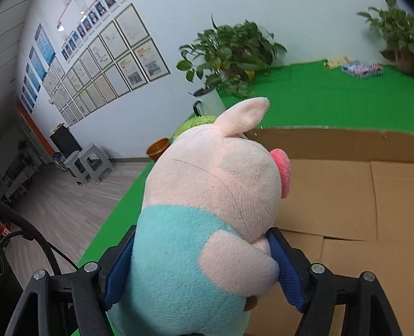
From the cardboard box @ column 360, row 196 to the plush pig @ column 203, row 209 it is 12.1 inches.
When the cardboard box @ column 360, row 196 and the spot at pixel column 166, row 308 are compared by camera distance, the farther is the cardboard box @ column 360, row 196.
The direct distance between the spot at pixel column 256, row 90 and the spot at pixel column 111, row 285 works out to 32.5 inches.
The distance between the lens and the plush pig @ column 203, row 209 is 3.4 inches.
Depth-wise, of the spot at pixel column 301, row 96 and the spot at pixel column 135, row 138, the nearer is the spot at pixel column 301, row 96.
